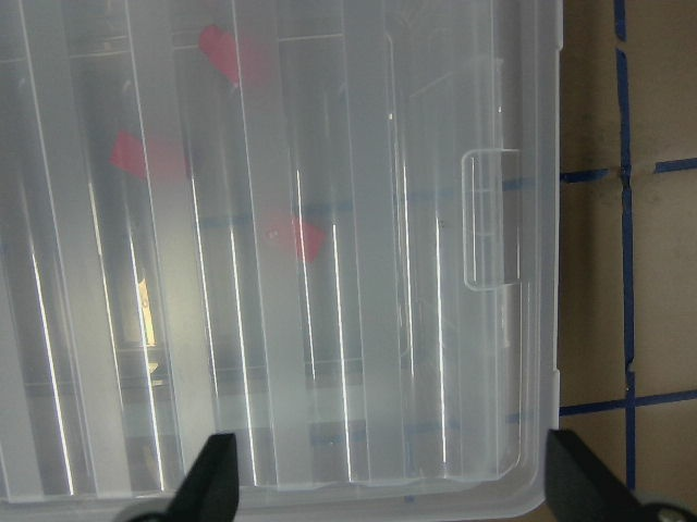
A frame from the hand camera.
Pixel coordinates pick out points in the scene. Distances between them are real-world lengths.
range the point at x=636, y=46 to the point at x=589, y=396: 35.0 centimeters
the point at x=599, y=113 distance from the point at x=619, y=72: 4.1 centimeters
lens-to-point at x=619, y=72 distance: 47.4 centimeters
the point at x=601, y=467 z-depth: 12.2 centimeters
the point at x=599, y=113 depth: 48.0 centimeters
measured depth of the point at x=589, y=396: 52.7 centimeters
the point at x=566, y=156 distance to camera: 48.6 centimeters
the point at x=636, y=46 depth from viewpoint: 47.0 centimeters
